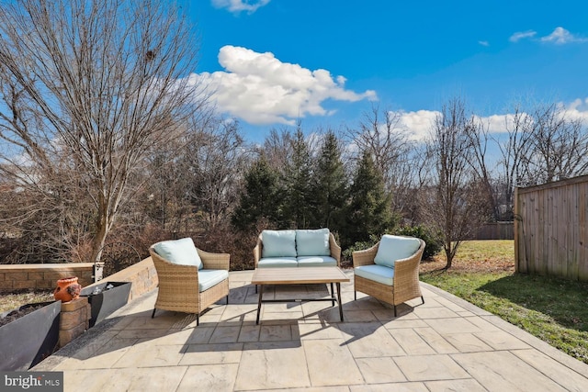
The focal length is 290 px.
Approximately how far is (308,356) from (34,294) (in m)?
4.39

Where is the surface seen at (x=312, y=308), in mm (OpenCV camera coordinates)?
(251, 1496, 3867)

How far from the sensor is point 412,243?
13.2 feet

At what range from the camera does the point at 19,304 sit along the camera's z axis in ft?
13.0

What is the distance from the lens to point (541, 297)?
4141 mm

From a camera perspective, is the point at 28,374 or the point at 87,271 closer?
the point at 28,374

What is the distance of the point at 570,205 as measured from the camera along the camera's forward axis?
4.76 meters

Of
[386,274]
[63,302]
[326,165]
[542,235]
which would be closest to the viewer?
[63,302]

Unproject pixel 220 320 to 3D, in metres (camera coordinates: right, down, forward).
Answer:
(-0.87, 1.49, 3.45)

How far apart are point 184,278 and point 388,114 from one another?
1437 centimetres

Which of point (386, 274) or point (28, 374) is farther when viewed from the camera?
point (386, 274)

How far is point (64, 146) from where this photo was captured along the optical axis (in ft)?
15.6

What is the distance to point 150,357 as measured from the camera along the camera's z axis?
2.58 metres

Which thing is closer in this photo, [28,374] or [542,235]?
[28,374]

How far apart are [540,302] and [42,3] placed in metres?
7.81

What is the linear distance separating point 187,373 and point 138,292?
8.38ft

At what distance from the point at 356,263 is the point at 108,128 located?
4.32 meters

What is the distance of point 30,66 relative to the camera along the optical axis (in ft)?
13.0

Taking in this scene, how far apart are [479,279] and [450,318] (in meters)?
2.38

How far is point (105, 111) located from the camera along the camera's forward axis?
172 inches

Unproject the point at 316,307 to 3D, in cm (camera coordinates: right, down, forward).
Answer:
(30, 150, 390)

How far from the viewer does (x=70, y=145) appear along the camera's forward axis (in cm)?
436

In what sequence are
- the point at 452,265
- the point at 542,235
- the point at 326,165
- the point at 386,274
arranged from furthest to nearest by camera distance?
the point at 326,165, the point at 452,265, the point at 542,235, the point at 386,274
